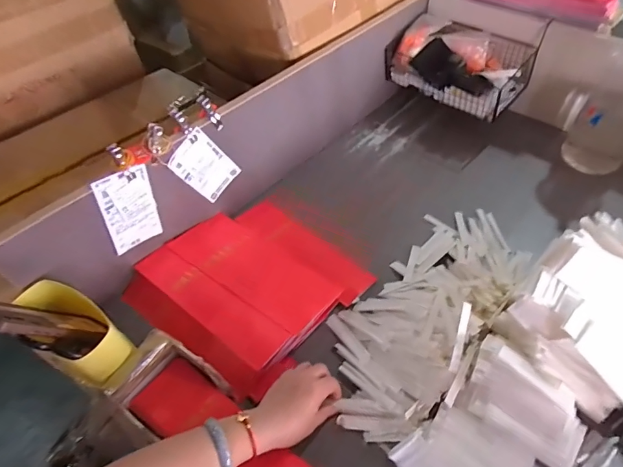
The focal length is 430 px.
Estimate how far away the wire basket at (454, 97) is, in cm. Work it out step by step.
Opposite edges: (386, 46), (526, 88)
Actual span: about 30.6 cm
Span in the image = sqrt((526 - 386)^2 + (88 - 46)^2) = 146 px
Depth = focal length * actual span / span in the image = 430 * 30.6 / 146 = 90.1 cm
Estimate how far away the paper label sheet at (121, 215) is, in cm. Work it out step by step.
Opposite edges: (117, 172), (144, 241)
Actual span: about 11.0 cm
Span in the image = sqrt((144 - 117)^2 + (241 - 172)^2) = 74 px
Depth = focal length * actual span / span in the image = 430 * 11.0 / 74 = 63.9 cm
